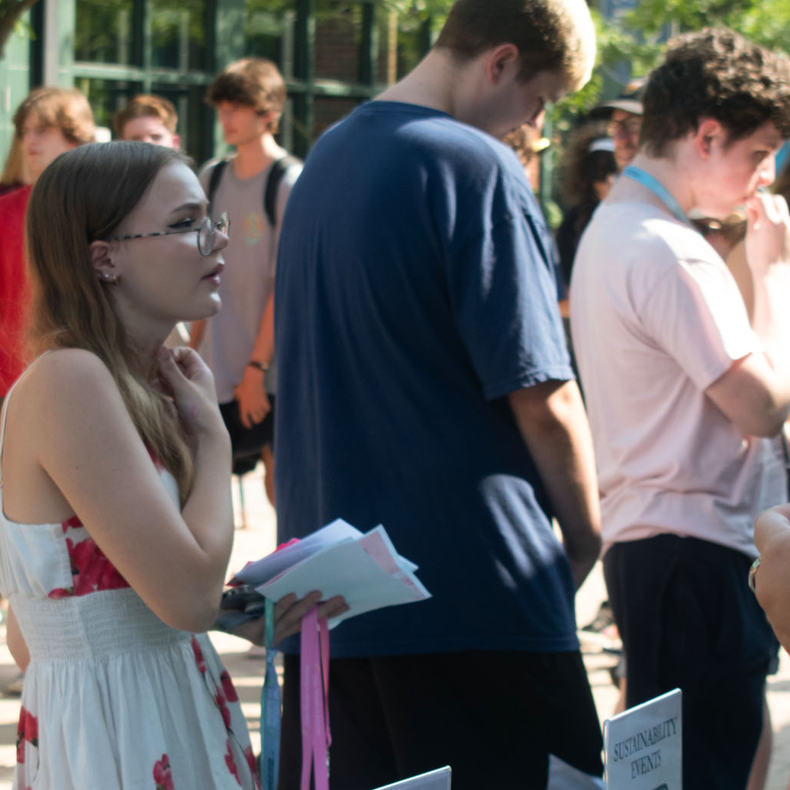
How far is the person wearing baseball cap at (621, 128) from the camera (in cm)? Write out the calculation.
Opposite edges: (627, 84), (627, 165)
Real size ≈ 31.2 cm
Apparent size = 165 - 84 = 81 px
Focal length ≈ 1670 px
Depth = focal length × real size / apparent size = 1670 × 31.2 / 81 = 643.3 cm
